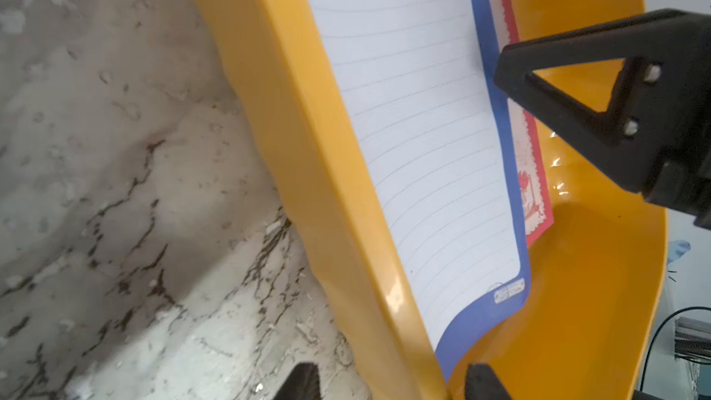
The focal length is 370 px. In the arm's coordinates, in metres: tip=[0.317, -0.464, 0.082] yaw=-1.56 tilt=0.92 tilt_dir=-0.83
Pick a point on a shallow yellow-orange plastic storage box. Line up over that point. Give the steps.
Shallow yellow-orange plastic storage box: pixel (562, 353)
Where the gripper would land: (389, 377)
Offset right in the picture ≈ 0.159 m
Offset up in the picture ≈ -0.040 m (measured parallel to the ground, though from here the point appears above the landing spot)
Picture right, in the arm's axes = (cos(yaw), sin(yaw)) = (cos(-1.56), sin(-1.56)) = (0.011, -1.000)
Picture up, in the arm's axes = (-sin(yaw), cos(yaw)) = (1.000, 0.011)
Move = offset right * picture right + offset up * picture up = 0.159 * (0.011, -1.000) + (-0.040) * (1.000, 0.011) = (-0.038, -0.159) m
New position = tip + move = (0.317, -0.464) + (-0.038, -0.159) = (0.279, -0.623) m
Length of the move = sqrt((-0.038)^2 + (-0.159)^2) = 0.163 m
Lined up before the move (within 0.02 m)? 0.163 >= 0.02, so no
